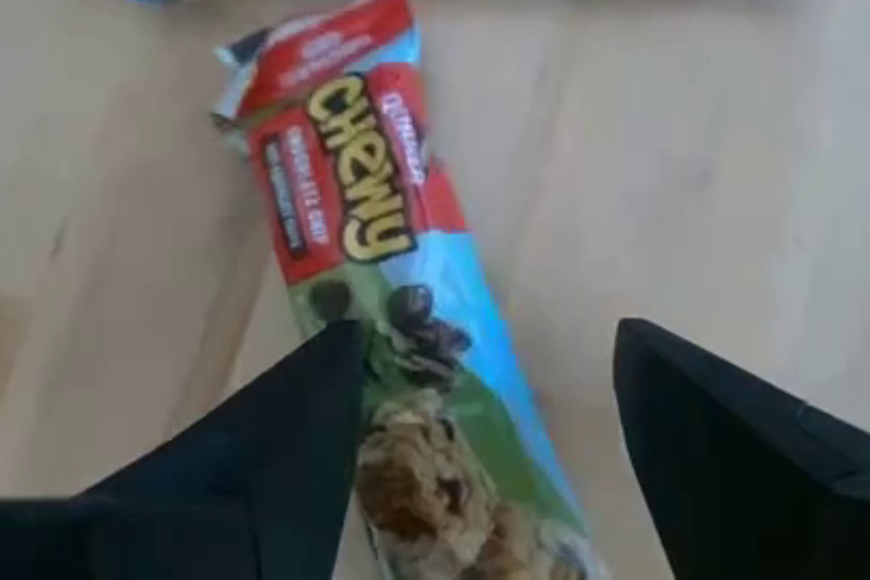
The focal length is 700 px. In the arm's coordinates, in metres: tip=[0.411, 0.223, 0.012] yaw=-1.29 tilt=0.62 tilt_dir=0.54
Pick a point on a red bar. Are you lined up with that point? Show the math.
Red bar: pixel (413, 462)
Spot straight below the gripper: (494, 347)
Offset right in the image ≈ -0.014 m
Offset up in the image ≈ -0.018 m
Image right, in the arm's axes = (cos(yaw), sin(yaw)) = (cos(-1.29), sin(-1.29)) = (0.277, -0.961)
Image up, in the arm's axes = (-sin(yaw), cos(yaw)) = (0.961, 0.277)
Move = offset right × image right + offset up × image up = -0.014 × (0.277, -0.961) + (-0.018) × (0.961, 0.277) = (-0.021, 0.008) m
Goal = tip + move = (0.411, 0.223) + (-0.021, 0.008) = (0.390, 0.231) m
Distance to move = √((-0.021)² + 0.008²) = 0.022 m
Lined up (within 0.02 m)? 0.022 ≥ 0.02, so no
